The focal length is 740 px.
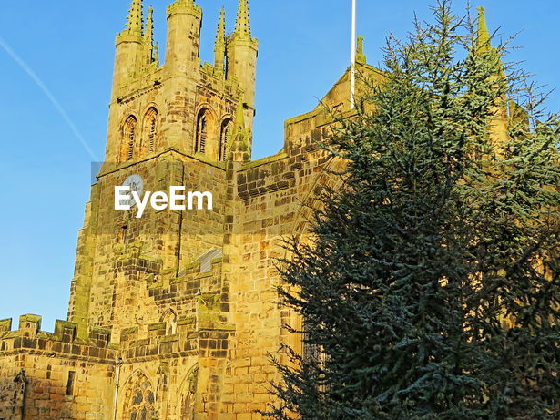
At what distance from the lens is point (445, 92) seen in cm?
1339

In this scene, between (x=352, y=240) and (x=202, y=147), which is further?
(x=202, y=147)

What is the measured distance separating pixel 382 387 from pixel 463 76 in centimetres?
578

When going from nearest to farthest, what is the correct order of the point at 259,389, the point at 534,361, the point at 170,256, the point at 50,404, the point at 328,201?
the point at 534,361
the point at 328,201
the point at 259,389
the point at 50,404
the point at 170,256

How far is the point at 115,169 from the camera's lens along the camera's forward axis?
4861 centimetres

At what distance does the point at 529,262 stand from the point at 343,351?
11.0 feet

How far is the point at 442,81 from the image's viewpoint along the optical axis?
530 inches

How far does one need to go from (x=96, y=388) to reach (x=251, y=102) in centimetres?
2737

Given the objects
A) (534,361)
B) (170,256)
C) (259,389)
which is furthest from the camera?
(170,256)

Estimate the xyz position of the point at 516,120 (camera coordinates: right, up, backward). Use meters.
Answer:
(4.84, 1.83, -15.24)

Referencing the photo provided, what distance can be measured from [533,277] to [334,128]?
490 centimetres

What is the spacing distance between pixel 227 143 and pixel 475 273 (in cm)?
3842

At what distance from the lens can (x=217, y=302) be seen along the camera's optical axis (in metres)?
22.4

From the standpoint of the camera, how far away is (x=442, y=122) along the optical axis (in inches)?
507

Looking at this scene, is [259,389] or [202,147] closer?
[259,389]

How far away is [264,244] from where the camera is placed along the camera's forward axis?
20483 millimetres

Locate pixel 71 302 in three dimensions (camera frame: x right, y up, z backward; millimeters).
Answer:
(-12768, -5670, -45240)

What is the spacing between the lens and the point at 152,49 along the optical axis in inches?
2072

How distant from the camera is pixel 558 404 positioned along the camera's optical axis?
36.3 ft

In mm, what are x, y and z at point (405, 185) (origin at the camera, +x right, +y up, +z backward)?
(2136, 423, -12663)

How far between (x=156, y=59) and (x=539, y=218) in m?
43.4

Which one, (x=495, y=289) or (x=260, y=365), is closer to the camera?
(x=495, y=289)

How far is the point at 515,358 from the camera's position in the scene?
10974mm
